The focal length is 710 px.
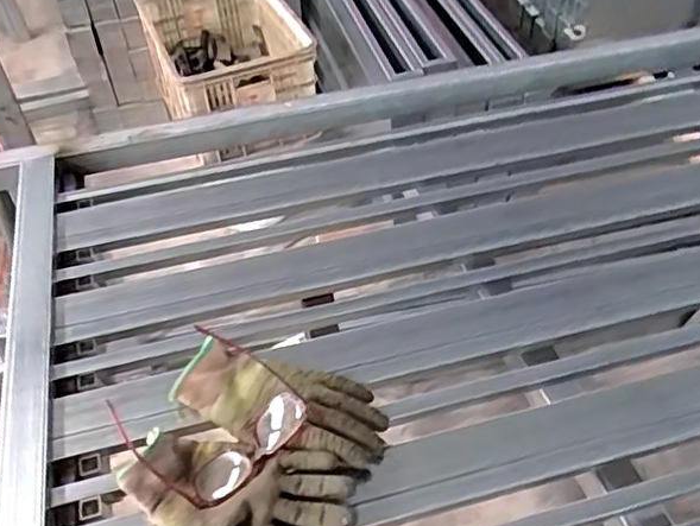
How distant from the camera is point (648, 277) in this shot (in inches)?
36.47

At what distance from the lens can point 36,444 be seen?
783 millimetres

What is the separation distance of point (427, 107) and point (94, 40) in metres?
1.50

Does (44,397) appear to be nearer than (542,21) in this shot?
Yes

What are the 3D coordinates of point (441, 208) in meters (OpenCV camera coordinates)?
(0.132, -0.079, 1.022)

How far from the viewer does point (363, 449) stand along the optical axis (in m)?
0.73

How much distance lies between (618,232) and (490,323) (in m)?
0.25

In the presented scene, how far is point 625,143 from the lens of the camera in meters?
1.11

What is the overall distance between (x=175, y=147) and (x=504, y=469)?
74.6cm

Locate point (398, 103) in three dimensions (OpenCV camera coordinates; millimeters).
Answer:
(84, -275, 1224)

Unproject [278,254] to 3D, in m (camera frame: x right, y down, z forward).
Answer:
(-0.096, -0.011, 0.957)

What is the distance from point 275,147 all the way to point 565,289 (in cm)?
55.5

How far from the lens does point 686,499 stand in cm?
71.2

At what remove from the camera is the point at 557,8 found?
8.127 feet

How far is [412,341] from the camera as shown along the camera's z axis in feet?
2.82

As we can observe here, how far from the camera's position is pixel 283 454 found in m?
0.73

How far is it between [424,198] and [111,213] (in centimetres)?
46.1

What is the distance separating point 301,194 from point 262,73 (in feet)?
2.48

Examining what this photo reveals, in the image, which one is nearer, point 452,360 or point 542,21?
point 452,360

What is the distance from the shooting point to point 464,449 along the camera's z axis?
0.75 meters

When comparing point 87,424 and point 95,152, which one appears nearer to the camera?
point 87,424

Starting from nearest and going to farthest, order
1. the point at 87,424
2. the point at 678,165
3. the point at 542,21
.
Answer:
the point at 87,424 < the point at 678,165 < the point at 542,21

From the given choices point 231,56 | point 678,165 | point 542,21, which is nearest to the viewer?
point 678,165
